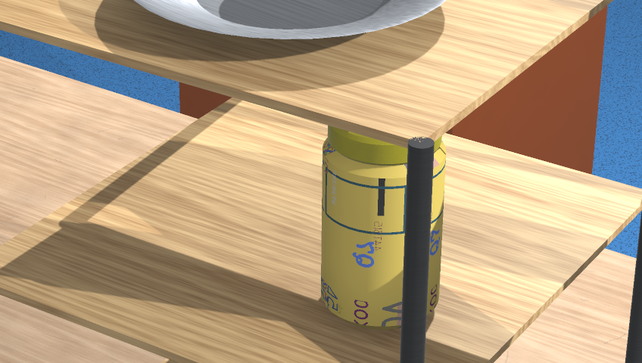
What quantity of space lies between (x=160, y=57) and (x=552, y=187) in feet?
1.086

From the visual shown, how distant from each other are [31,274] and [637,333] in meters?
0.397

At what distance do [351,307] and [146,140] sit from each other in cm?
61.3

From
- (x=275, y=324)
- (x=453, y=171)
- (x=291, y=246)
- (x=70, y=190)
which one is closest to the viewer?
(x=275, y=324)

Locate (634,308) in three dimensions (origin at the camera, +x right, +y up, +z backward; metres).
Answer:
(0.202, -0.082, -1.157)

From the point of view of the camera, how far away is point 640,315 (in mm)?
1158

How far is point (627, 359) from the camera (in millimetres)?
1177

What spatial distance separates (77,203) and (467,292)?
0.827 feet

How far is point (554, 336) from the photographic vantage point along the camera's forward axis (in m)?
1.288

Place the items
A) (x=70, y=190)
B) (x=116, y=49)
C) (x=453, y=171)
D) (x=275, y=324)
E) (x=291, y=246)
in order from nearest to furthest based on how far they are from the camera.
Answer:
(x=116, y=49) → (x=275, y=324) → (x=291, y=246) → (x=453, y=171) → (x=70, y=190)

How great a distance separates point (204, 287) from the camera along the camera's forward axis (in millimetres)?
1017

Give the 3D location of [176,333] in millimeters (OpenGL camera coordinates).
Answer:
(-79, -83, -975)

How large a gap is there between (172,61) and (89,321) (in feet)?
0.582

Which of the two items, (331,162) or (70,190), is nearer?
(331,162)

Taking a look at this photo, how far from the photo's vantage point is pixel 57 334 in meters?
1.285

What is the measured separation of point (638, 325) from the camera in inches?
45.72

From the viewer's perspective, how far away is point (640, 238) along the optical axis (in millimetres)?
1134

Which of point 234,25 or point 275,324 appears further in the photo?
point 275,324

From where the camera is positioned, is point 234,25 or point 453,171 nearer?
point 234,25

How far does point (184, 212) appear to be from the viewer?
1092 millimetres

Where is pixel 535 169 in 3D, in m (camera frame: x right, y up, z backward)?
(0.137, 0.007, -1.145)

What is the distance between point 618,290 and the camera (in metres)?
1.344

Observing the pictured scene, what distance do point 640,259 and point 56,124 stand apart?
0.626m
